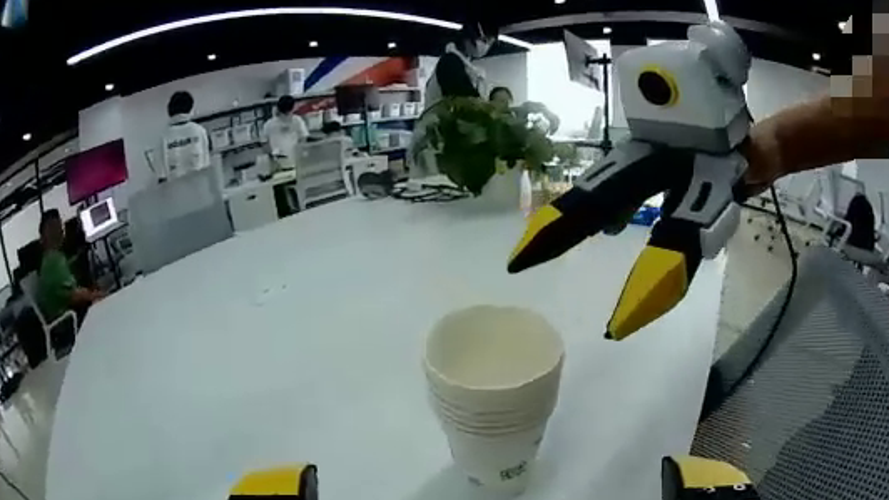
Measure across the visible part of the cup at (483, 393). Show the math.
Actual span ≈ 6.5 cm
Endpoints: (427, 384), (554, 406)
Apparent span = √((554 - 427)² + (406 - 384)²) = 129 px
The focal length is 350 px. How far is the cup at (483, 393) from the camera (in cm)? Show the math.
Depth = focal length · actual span / apparent span = 350 · 6.5 / 129 = 17.6 cm
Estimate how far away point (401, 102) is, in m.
5.11
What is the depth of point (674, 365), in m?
0.32
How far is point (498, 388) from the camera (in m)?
0.15
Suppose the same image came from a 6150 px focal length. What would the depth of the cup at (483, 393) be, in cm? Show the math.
Depth = focal length · actual span / apparent span = 6150 · 6.5 / 129 = 309.9 cm
